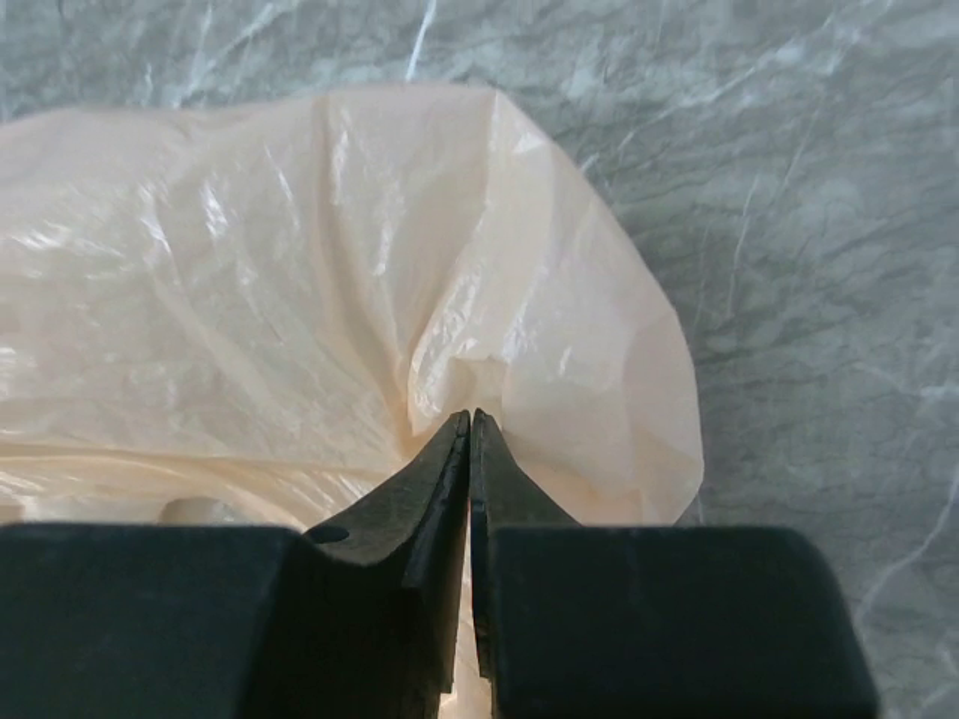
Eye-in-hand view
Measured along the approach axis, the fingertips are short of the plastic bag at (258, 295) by 7.3 cm.
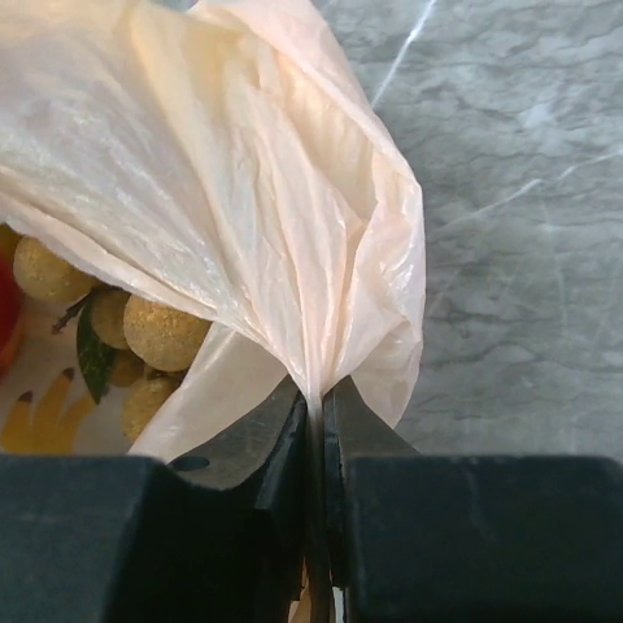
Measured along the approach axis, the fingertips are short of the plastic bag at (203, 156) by 6.4 cm.
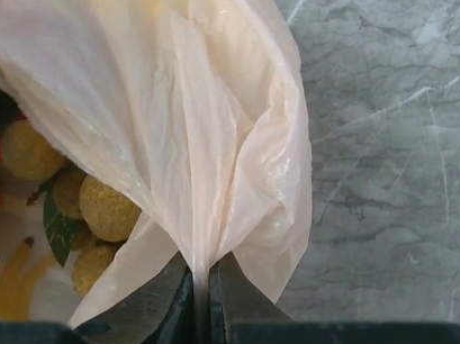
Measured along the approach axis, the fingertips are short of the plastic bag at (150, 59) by 6.5 cm.
